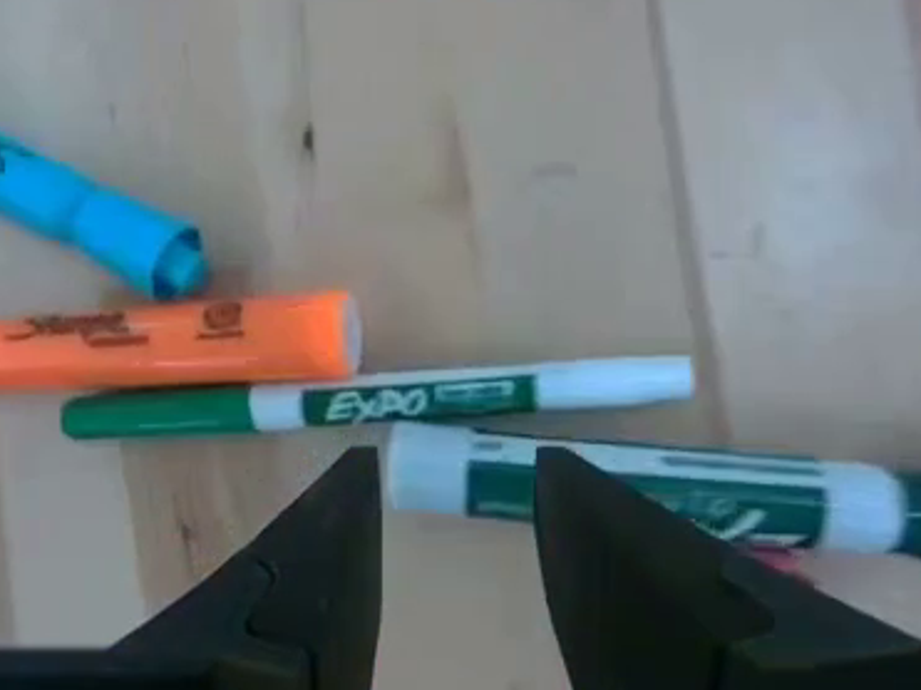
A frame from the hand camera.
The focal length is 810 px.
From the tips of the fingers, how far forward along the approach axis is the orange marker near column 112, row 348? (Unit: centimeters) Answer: 6.4 centimeters from the fingertips.
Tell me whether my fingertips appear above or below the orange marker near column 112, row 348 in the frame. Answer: The fingertips appear below the orange marker near column 112, row 348 in the frame.
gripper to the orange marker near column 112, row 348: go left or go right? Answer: Looks like left.
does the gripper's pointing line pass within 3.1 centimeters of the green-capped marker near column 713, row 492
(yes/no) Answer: No
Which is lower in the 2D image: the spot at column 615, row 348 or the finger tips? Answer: The finger tips are lower in the 2D image.
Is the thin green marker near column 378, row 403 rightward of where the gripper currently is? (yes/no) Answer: No
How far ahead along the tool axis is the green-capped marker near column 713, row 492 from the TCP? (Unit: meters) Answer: 0.031 meters ahead.
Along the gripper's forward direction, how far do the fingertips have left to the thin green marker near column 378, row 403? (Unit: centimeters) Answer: Looks like 5.5 centimeters.
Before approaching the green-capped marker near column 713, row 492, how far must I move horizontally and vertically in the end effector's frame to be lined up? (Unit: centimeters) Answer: Move 5.0 centimeters to the right and 2.2 centimeters down.
